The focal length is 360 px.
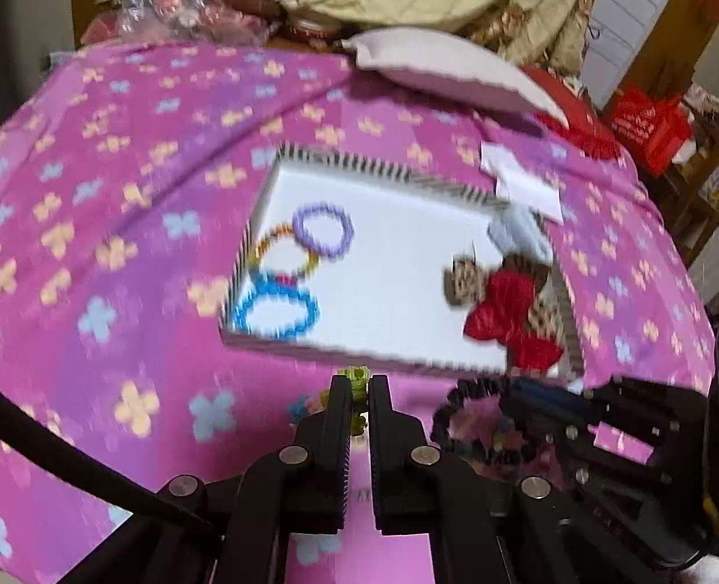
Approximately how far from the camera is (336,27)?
2.320 feet

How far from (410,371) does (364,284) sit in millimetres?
94

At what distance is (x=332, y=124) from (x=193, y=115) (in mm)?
204

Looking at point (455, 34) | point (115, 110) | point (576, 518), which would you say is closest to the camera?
point (576, 518)

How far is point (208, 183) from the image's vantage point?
0.353 meters

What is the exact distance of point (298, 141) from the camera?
42.8 centimetres

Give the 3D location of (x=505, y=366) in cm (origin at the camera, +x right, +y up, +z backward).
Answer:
(14.1, -7.2, -31.8)

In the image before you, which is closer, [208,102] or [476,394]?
[476,394]

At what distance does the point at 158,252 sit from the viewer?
0.294 meters

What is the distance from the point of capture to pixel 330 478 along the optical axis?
0.247ft

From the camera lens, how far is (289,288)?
29.8cm

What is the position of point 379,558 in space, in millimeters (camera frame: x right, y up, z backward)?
(14, -193, -204)

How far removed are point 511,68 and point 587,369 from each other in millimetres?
545

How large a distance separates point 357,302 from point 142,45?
2.378 feet

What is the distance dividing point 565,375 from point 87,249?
0.470 m

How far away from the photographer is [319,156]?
374 millimetres

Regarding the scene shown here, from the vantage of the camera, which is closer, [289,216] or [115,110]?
[289,216]

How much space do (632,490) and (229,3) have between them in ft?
3.336

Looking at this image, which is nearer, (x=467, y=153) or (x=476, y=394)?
(x=476, y=394)

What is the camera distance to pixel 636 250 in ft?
1.732

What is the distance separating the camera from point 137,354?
9.51 inches

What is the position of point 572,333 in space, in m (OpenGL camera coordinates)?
(0.222, -0.043, -0.321)

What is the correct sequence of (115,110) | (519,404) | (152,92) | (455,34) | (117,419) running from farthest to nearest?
1. (455,34)
2. (152,92)
3. (115,110)
4. (117,419)
5. (519,404)
